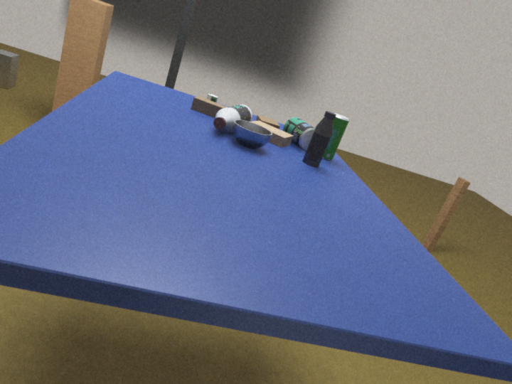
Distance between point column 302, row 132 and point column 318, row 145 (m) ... 0.14
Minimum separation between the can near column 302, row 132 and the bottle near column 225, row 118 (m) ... 0.12
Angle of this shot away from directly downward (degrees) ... 70
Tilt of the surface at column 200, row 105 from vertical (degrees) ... 0
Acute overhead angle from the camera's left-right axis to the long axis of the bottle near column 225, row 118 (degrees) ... 74
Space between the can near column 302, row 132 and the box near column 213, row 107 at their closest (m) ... 0.17
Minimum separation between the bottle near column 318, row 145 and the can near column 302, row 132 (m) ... 0.09
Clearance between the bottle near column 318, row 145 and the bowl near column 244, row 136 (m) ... 0.11
